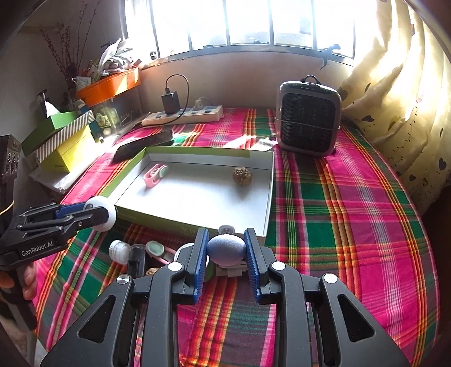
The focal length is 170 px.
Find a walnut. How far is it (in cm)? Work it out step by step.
Position in the image: (241, 175)
Edge pixels: (233, 176), (251, 176)
Apparent size = 251 − 233 = 18 px
Physical size ≈ 2.6 cm
Distance = focal length × physical size ÷ apparent size = 170 × 2.6 ÷ 18 = 24.6 cm
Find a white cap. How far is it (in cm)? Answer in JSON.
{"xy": [119, 251], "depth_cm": 16.4}
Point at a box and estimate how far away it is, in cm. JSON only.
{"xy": [198, 192], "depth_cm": 25.2}
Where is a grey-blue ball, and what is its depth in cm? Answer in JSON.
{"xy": [226, 250], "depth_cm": 10.2}
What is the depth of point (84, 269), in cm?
16.5
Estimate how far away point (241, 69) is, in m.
0.464
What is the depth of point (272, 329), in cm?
11.7
